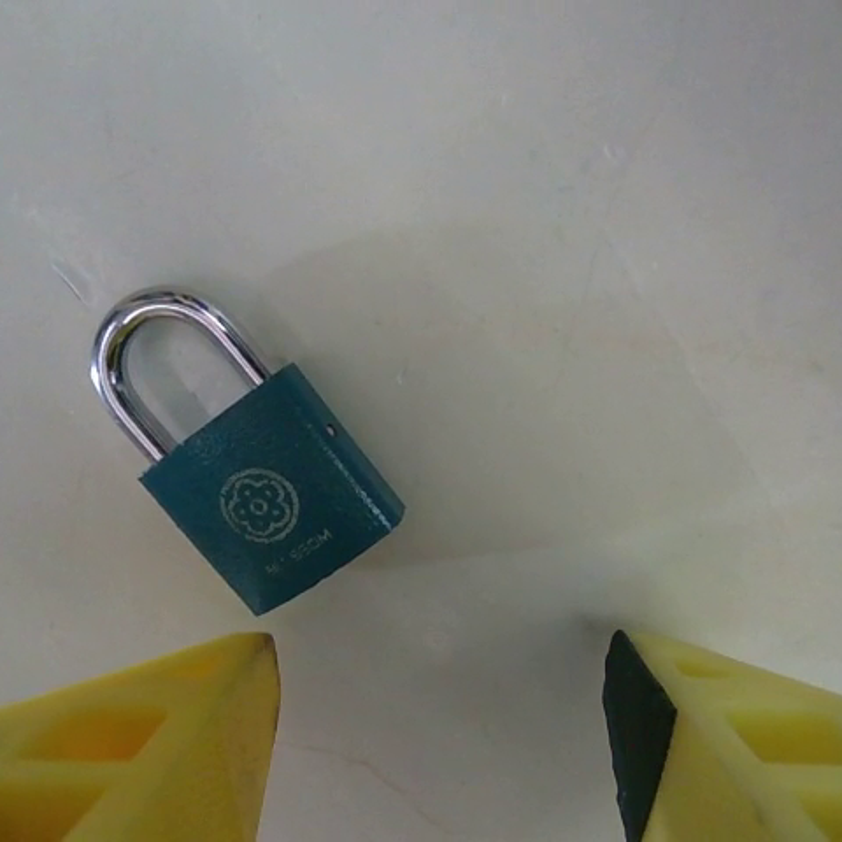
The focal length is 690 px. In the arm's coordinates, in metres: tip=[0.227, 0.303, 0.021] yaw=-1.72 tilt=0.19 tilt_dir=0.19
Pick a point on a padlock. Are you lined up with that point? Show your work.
Padlock: pixel (272, 490)
Spot straight below the gripper: (447, 641)
Error right in the picture ≈ -0.020 m
Error up in the picture ≈ 0.027 m
Picture right, in the arm's axes = (cos(yaw), sin(yaw)) = (cos(-1.72), sin(-1.72)) = (-0.149, -0.989)
Picture up, in the arm's axes = (-sin(yaw), cos(yaw)) = (0.989, -0.149)
Move = error right · picture right + error up · picture up = -0.020 · (-0.149, -0.989) + 0.027 · (0.989, -0.149) = (0.030, 0.016) m
New position = tip + move = (0.227, 0.303) + (0.030, 0.016) = (0.257, 0.319) m
Distance to move = √(0.030² + 0.016²) = 0.034 m
Lined up (within 0.02 m)? 0.034 ≥ 0.02, so no
